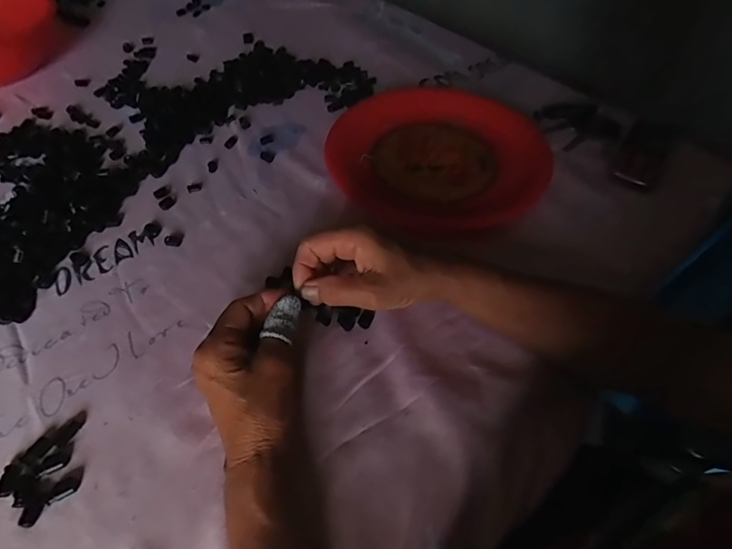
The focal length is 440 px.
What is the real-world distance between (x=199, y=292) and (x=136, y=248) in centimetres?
9.6

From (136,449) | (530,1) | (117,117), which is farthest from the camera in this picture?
(530,1)

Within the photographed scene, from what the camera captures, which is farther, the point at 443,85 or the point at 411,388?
the point at 443,85

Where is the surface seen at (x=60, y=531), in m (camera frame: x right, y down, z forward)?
(-0.209, 0.176, 0.302)

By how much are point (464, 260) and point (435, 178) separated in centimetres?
17.9

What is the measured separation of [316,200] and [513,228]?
0.220 m

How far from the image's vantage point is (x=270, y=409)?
0.297 m

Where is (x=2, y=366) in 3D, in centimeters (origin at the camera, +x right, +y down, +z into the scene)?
(-31.2, 7.9, 37.7)

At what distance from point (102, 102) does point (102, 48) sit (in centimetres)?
15.6

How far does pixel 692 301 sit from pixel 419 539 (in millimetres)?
423

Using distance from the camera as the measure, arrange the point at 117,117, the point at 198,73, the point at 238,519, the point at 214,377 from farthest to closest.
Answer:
1. the point at 198,73
2. the point at 117,117
3. the point at 214,377
4. the point at 238,519

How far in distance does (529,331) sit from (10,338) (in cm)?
45.6

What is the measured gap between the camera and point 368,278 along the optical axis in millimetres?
352

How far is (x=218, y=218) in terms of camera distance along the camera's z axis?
19.17 inches

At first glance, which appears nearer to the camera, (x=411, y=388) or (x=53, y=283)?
(x=411, y=388)

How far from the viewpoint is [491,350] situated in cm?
39.2

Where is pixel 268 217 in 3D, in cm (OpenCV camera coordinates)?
(-10.8, -6.3, 48.7)

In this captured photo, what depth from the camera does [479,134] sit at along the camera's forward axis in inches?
22.74

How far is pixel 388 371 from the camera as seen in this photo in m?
0.373

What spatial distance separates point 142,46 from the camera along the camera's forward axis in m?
0.712

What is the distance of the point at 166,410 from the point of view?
1.165ft

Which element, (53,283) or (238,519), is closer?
(238,519)

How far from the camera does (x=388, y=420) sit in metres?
0.349
